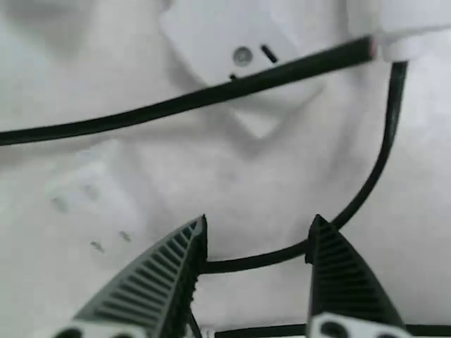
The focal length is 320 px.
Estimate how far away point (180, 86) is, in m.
0.10
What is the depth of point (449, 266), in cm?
14.1
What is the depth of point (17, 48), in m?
0.10
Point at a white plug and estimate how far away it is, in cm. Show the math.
Pixel: (399, 22)
Edges: (350, 30), (433, 30)
Span in the image = 433 - 350 = 83 px
Real span ≈ 2.3 cm
Depth = focal length × real span / span in the image = 320 × 2.3 / 83 = 8.9 cm
